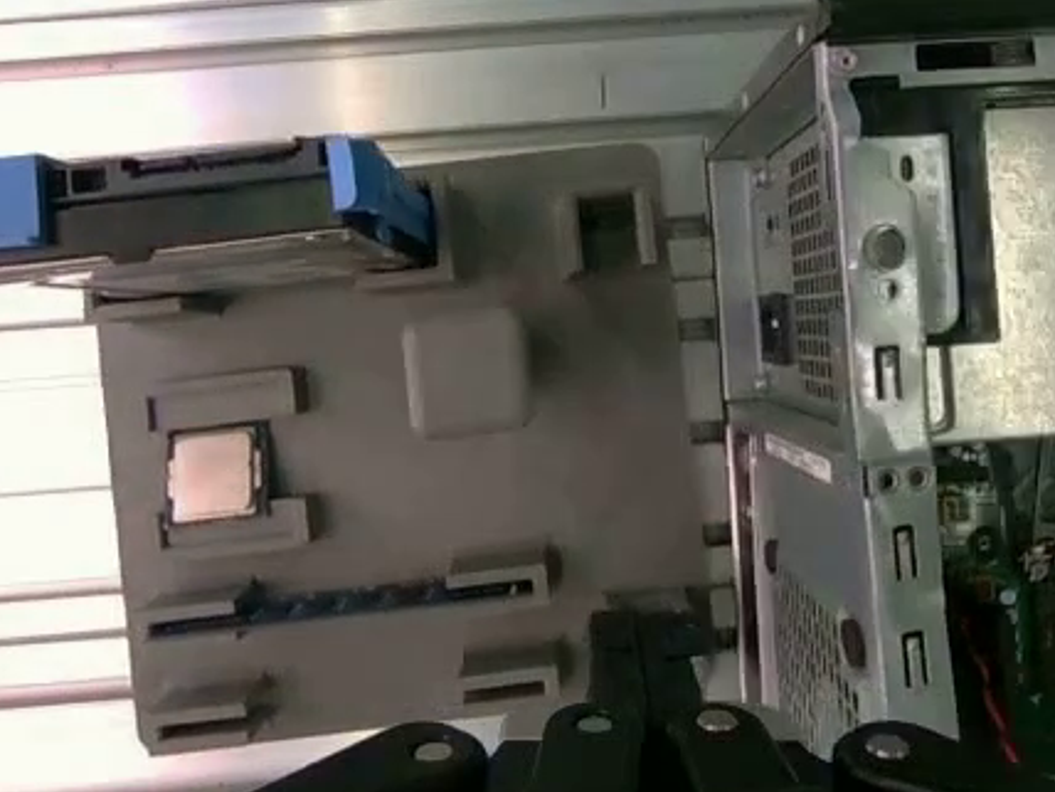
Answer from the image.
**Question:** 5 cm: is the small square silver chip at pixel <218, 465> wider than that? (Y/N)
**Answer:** N

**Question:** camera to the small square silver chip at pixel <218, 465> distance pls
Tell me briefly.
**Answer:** The camera is 35.7 cm from the small square silver chip at pixel <218, 465>.

